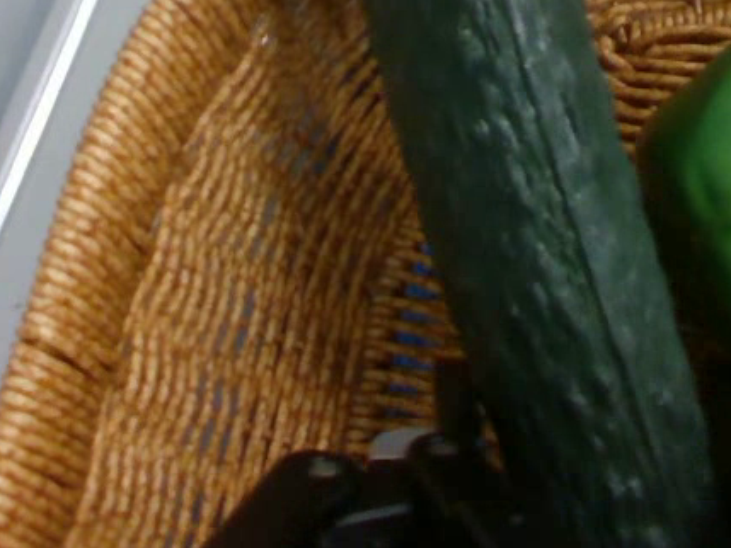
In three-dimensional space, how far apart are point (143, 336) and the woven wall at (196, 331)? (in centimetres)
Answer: 1.4 cm
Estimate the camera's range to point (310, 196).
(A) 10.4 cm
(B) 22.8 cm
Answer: B
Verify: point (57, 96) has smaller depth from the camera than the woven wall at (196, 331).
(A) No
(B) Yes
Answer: A
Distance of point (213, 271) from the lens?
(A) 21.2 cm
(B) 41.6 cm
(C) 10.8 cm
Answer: A
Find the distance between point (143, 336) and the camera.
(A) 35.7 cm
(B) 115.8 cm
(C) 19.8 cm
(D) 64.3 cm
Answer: C
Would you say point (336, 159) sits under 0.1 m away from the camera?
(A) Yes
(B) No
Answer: B
